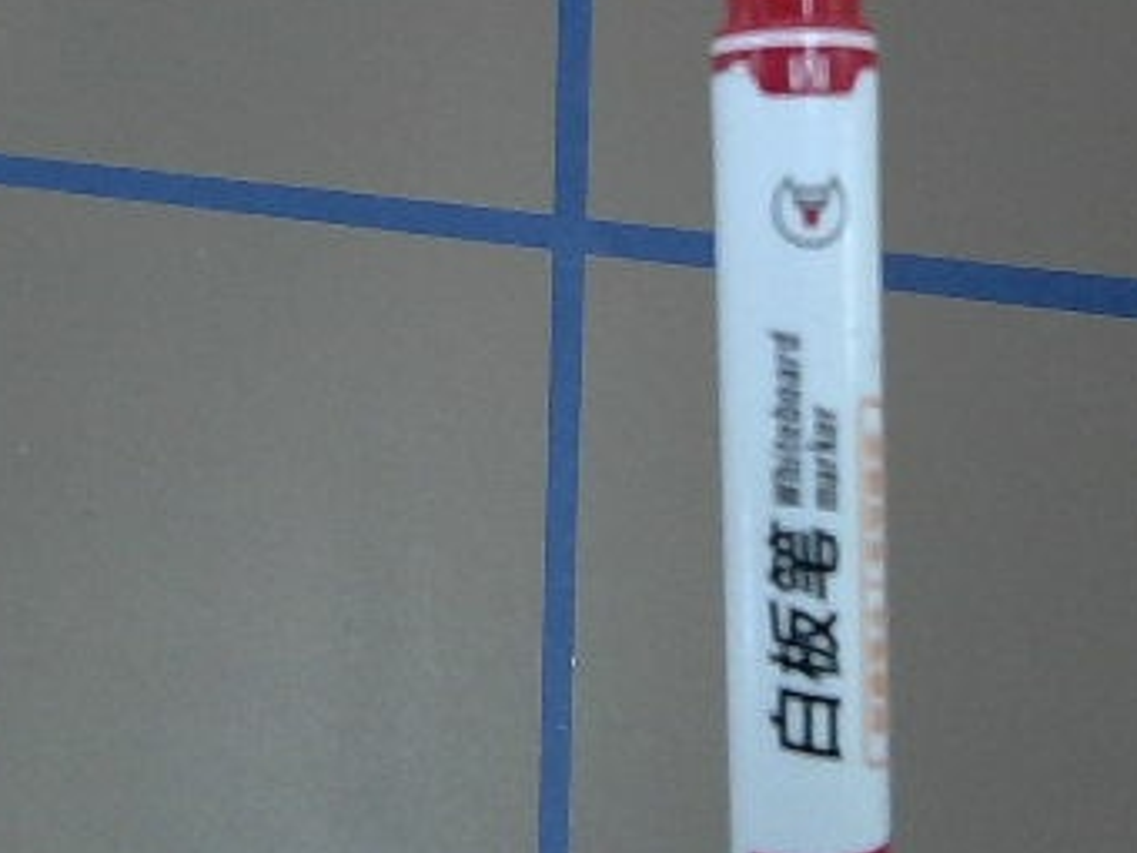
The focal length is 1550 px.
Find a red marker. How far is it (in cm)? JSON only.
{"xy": [794, 65], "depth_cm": 13.2}
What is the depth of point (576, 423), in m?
0.445
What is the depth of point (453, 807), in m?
0.485
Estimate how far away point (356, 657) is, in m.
0.487
